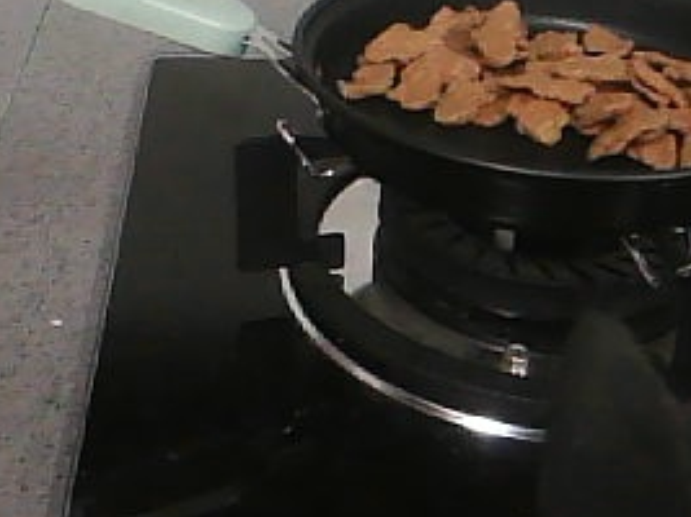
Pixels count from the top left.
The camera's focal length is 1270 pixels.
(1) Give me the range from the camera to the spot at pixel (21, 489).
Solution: ~36.2 centimetres.
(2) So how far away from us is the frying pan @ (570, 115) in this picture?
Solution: ~40.4 centimetres.
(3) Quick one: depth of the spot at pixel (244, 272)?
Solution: ~44.8 centimetres.
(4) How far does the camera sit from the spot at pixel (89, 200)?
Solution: ~48.8 centimetres.
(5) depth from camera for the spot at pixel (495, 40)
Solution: ~42.6 centimetres.
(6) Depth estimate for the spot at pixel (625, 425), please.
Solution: ~10.8 centimetres.
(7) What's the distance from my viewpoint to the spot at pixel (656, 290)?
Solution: ~38.4 centimetres.
